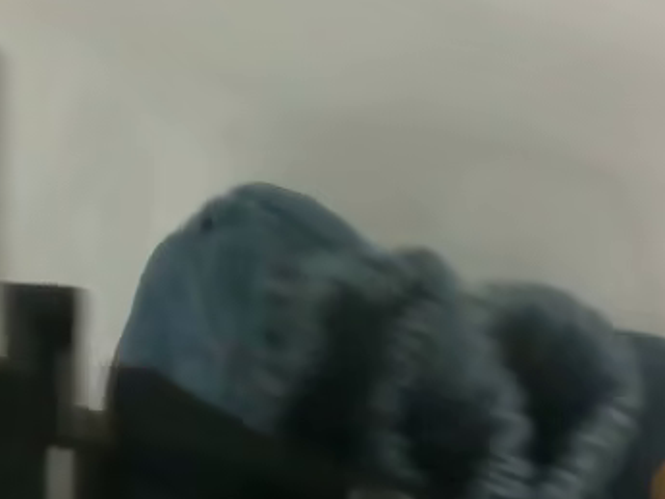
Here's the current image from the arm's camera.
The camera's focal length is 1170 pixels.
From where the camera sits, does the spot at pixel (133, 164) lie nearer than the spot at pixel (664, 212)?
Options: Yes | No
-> No
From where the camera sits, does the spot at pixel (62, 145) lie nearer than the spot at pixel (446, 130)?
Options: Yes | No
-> No
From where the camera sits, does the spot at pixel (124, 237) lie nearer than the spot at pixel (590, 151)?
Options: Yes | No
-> No
